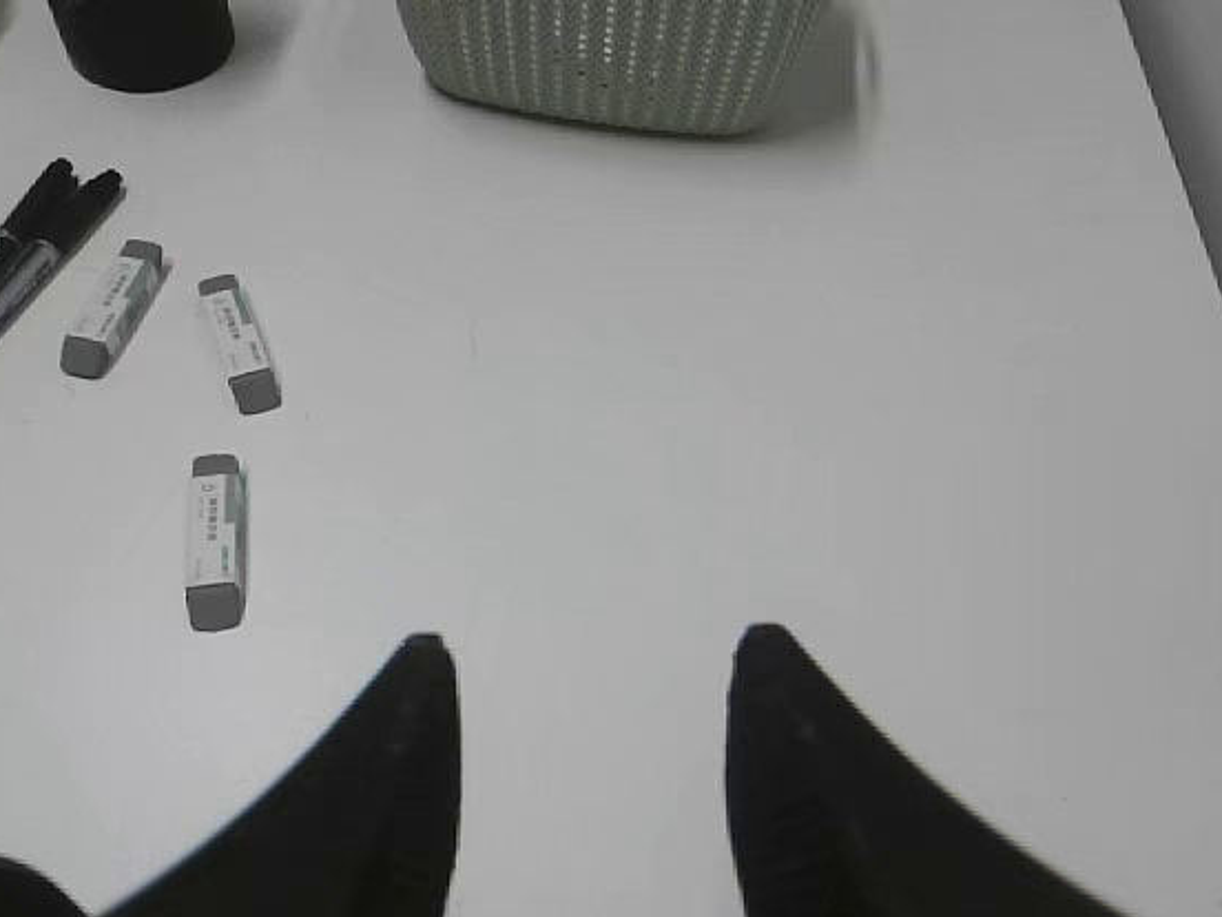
### Give me the width of one of the erasers, please. Answer in cm.
1.8

### Work out how far the erasers is from the camera's viewpoint. Answer in cm.
35.4

